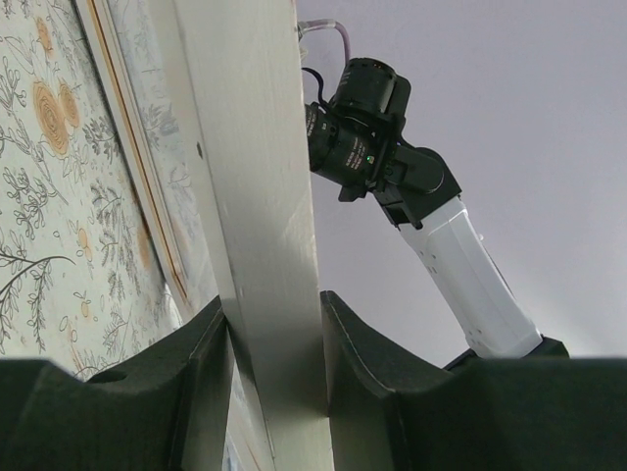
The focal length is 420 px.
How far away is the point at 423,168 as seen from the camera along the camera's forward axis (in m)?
0.407

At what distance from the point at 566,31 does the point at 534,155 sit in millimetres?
172

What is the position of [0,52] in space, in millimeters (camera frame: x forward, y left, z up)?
(171, 134, 79)

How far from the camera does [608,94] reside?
65.9cm

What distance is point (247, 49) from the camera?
75mm

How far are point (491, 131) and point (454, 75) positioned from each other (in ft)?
0.344

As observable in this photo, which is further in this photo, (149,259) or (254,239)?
(149,259)

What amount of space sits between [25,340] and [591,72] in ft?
2.498

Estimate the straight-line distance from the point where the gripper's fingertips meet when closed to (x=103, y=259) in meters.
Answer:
0.159

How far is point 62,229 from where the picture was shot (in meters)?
0.200

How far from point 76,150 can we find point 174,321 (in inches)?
10.13

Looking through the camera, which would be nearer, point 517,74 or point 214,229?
point 214,229

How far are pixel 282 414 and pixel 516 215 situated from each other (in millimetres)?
675

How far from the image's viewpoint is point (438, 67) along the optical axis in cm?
58.5

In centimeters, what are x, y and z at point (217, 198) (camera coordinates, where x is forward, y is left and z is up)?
(8.4, 2.0, 0.7)

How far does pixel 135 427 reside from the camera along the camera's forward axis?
49mm

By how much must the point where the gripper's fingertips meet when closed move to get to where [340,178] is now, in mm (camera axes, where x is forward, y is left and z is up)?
(274, -38, 77)

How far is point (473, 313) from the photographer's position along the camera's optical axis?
44.1 cm

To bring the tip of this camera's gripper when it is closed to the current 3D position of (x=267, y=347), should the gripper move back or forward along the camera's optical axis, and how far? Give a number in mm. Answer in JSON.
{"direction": "back", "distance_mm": 44}

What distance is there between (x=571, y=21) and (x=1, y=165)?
2.328ft

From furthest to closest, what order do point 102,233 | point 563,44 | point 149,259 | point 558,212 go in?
point 558,212, point 563,44, point 149,259, point 102,233

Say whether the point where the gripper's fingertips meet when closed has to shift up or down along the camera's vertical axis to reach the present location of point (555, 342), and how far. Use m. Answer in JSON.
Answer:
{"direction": "down", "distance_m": 0.090}

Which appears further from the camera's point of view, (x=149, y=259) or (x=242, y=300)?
(x=149, y=259)

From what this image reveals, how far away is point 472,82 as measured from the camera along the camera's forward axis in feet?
1.981

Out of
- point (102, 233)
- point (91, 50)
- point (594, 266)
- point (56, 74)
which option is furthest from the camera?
point (594, 266)

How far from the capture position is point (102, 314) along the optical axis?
0.233 meters

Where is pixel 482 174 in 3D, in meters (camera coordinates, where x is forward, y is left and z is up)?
(0.656, -0.255, 0.093)
